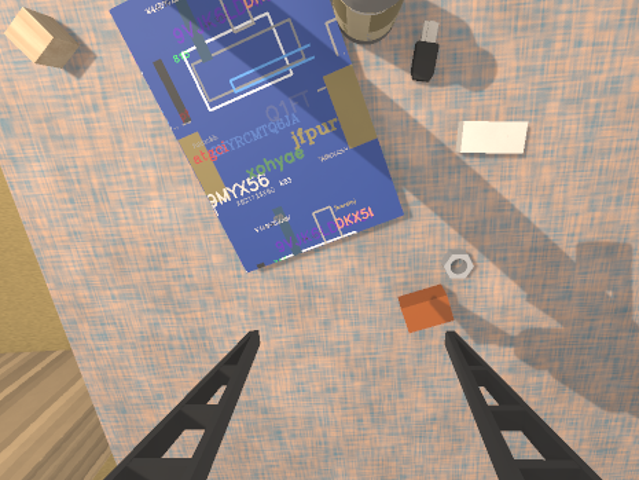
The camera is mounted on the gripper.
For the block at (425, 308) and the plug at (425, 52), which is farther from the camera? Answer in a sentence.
Ranking the block at (425, 308) and the plug at (425, 52) by depth, the farther comes out as the block.
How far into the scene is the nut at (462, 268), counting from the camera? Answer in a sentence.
The distance from the camera to the nut at (462, 268) is 13.1 inches.
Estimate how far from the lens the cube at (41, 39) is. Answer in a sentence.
The estimated depth of the cube at (41, 39) from the camera is 11.3 inches.
